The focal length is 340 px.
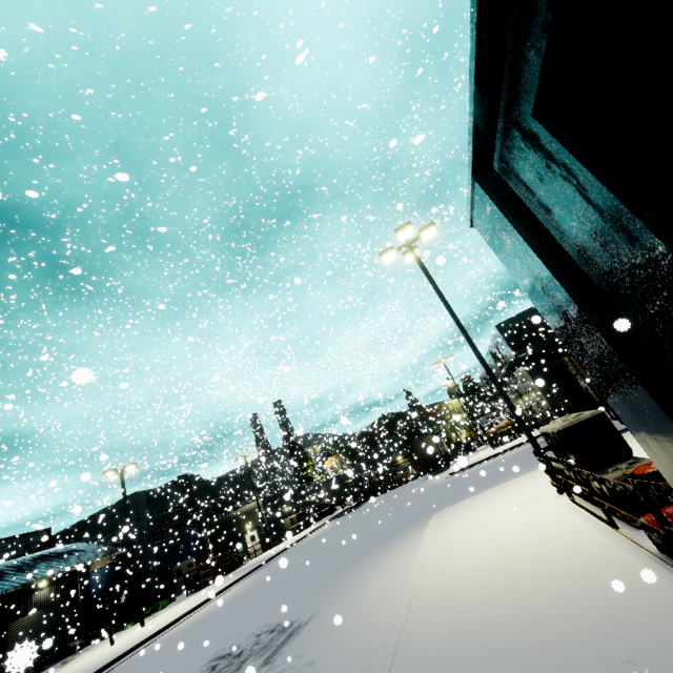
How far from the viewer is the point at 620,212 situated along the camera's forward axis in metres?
2.37

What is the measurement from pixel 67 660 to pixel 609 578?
33.5 meters

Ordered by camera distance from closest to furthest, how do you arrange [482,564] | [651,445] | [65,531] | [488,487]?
1. [651,445]
2. [482,564]
3. [488,487]
4. [65,531]

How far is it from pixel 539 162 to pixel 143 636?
2517 cm

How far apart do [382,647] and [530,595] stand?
2546 millimetres

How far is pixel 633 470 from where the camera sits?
18.1 feet

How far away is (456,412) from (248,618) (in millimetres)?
44919

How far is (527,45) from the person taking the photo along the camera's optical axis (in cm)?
238

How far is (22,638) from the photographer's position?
27.1 metres

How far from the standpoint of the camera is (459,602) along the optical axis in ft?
19.6

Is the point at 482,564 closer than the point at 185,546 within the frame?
Yes

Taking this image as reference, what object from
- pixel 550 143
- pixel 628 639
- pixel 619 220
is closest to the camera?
pixel 619 220

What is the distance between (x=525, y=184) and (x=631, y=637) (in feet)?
15.8

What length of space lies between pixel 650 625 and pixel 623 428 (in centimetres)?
1635

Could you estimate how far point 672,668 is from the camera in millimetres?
3008

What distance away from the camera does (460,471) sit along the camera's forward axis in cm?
2852

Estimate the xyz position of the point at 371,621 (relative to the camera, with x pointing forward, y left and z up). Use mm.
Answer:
(7504, -786, -6367)

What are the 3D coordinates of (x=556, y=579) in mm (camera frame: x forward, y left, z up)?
(5258, -3442, -3804)

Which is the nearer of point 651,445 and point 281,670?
point 651,445

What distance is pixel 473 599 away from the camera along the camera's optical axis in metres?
5.81

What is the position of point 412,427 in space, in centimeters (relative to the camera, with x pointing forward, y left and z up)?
(5331, -1208, -1441)

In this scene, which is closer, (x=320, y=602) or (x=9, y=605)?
(x=320, y=602)

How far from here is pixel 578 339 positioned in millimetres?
3467
